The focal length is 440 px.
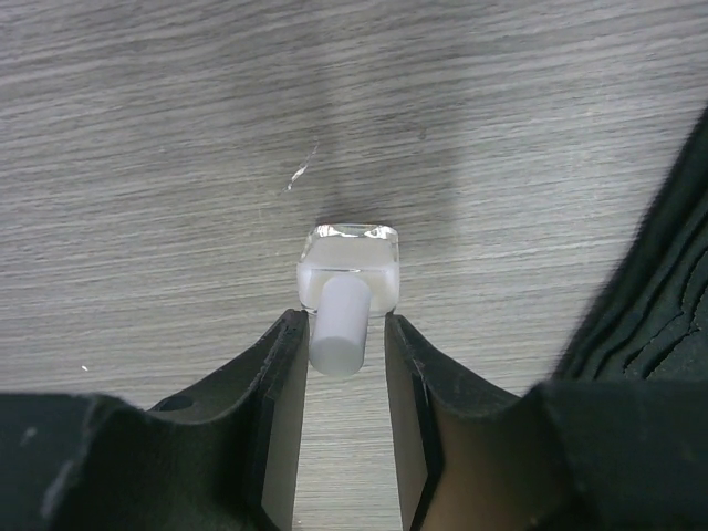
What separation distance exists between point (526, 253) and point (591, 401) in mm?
144

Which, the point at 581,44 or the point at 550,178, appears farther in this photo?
the point at 550,178

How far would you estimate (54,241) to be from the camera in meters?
0.19

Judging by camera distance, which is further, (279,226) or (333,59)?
(279,226)

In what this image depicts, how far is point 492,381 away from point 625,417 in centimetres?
17.9

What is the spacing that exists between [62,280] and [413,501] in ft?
0.61

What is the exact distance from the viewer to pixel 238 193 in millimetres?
167

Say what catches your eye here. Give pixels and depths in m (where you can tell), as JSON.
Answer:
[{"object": "small clear nail polish bottle", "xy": [350, 263]}, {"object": "white cap", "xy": [340, 326], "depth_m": 0.127}]

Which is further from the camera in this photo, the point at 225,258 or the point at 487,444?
the point at 225,258

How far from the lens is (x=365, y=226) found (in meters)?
0.17

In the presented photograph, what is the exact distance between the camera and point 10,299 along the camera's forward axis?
0.671 feet

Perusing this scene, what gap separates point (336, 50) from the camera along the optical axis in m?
0.14

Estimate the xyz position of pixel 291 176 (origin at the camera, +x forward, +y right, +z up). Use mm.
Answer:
(162, -24, 34)

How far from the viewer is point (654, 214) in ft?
0.51

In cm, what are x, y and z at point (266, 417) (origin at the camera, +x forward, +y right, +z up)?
(7.5, -1.5, -2.6)

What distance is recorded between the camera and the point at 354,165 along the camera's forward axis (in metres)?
0.16

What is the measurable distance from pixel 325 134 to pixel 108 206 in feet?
0.31

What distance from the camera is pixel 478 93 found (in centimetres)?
14.2
